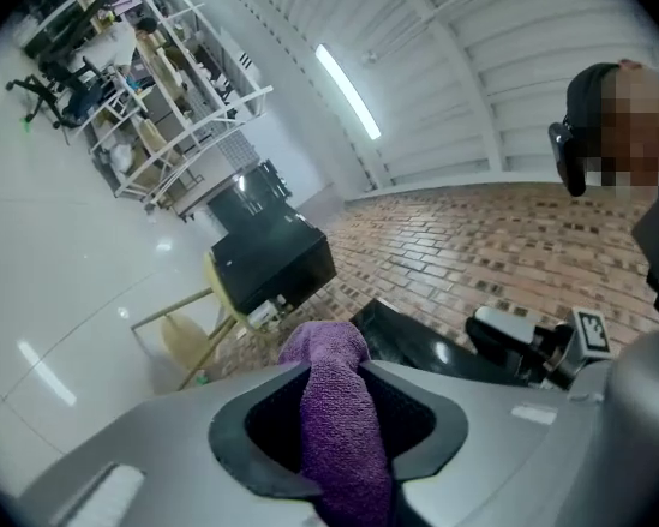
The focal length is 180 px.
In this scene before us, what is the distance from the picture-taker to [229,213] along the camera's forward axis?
3.416 metres

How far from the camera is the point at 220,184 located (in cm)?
283.9

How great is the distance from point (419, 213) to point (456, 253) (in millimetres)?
624

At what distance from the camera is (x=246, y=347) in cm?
109.3

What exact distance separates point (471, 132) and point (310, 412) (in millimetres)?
2141

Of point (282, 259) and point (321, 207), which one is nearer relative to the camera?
point (282, 259)

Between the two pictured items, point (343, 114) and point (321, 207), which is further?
point (321, 207)

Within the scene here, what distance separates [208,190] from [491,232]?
3745 millimetres

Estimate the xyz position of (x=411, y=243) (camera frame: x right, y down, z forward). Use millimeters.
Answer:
(497, -125, 1042)

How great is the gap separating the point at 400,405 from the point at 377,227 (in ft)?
4.951

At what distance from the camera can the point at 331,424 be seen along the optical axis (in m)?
0.068

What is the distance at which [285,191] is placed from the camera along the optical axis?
3593 mm

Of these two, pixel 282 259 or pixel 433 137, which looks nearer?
pixel 282 259

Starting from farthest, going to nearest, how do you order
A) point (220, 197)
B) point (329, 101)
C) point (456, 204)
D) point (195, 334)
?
1. point (220, 197)
2. point (329, 101)
3. point (456, 204)
4. point (195, 334)

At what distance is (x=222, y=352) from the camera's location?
120.5cm

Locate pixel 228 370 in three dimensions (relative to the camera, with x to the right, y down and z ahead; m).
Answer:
(-0.658, 0.695, 0.988)

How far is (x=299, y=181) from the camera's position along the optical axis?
358.3cm

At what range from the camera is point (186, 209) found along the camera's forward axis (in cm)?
265.9

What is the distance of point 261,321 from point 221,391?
0.727 meters

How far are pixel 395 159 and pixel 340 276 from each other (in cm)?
197.3

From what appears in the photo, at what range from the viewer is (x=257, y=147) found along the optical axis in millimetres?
3028

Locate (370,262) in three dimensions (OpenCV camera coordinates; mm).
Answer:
(260, -8, 1133)

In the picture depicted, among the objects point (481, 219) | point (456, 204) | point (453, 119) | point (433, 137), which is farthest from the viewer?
point (433, 137)
